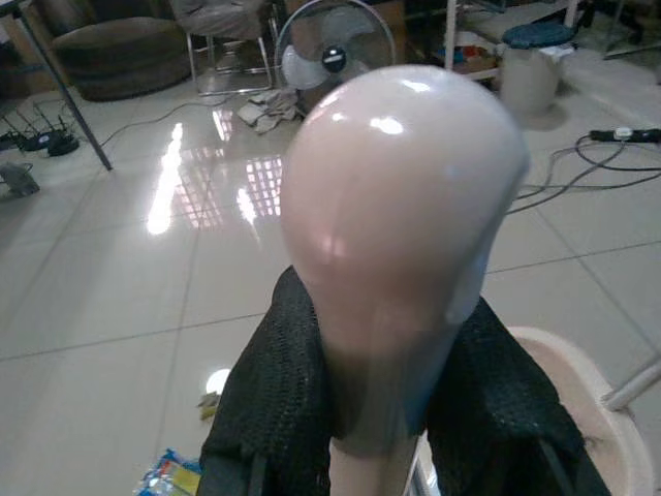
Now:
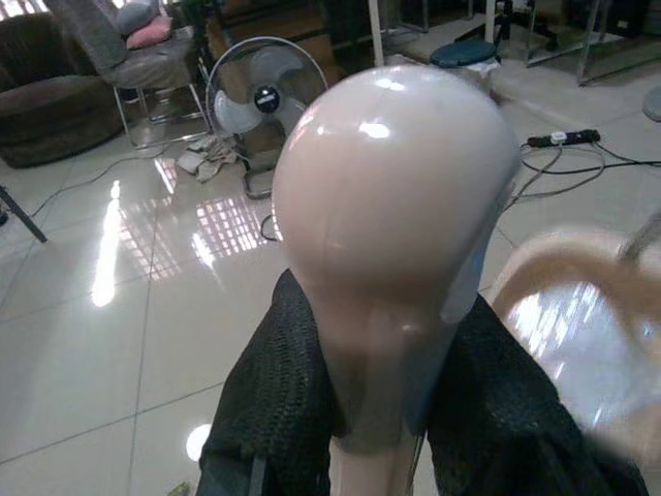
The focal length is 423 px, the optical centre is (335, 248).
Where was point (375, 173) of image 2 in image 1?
moved
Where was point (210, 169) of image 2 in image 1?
[268, 123]
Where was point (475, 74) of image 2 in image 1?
[546, 58]
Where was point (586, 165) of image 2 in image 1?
[646, 165]
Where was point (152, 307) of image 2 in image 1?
[201, 240]
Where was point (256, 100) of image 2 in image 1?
[323, 59]
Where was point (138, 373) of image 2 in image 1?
[184, 296]
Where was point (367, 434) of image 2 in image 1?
on the gripper
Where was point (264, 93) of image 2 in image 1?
[332, 53]
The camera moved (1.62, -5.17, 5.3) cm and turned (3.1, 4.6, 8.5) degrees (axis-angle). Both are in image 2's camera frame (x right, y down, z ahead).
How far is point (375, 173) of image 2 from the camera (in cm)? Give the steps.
In image 1: it moved, so can't triangulate
Depth ≈ 6.0 cm
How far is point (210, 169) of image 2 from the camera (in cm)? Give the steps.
In image 1: (268, 123)
Lens distortion: small
Without the rotation = (268, 123) rotated by (-3.1, -4.6, -8.5) degrees = (218, 159)
Shift in y = 159 − 169 = -10 px
Pixels from centre = 159 − 248 = -89 px
Depth = (focal length × move down − pixels from centre × move ahead) ÷ shift = (423 × (-5.17) − (-89) × 5.3) ÷ (-10) = (-2186.91 − (-471.7)) ÷ (-10) = -1715.21 ÷ (-10) = 171.5 cm
